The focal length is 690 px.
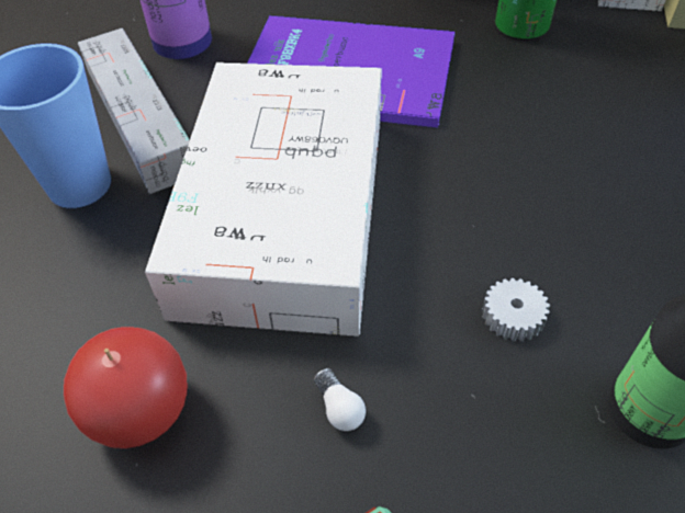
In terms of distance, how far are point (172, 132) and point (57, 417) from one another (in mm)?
246

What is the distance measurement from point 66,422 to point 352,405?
0.624ft

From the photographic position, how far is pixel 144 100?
590 mm

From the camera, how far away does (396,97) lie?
0.625 m

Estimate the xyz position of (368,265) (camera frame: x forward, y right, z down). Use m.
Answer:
(0.520, 0.019, 0.007)

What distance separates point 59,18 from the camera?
2.423ft

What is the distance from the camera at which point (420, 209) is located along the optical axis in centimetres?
55.4

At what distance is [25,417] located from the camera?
0.446 metres

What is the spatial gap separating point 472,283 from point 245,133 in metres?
0.206

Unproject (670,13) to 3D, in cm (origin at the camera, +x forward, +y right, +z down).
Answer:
(69.6, 32.4, -24.1)

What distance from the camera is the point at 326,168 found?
1.643 ft

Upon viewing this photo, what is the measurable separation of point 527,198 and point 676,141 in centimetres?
14.9

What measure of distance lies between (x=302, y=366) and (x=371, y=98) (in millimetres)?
223

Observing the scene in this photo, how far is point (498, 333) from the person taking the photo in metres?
0.478

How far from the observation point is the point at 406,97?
62.4cm

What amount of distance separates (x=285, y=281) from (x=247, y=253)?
1.38 inches

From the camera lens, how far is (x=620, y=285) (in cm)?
50.5

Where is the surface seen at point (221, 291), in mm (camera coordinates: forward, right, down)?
(454, -81, 23)
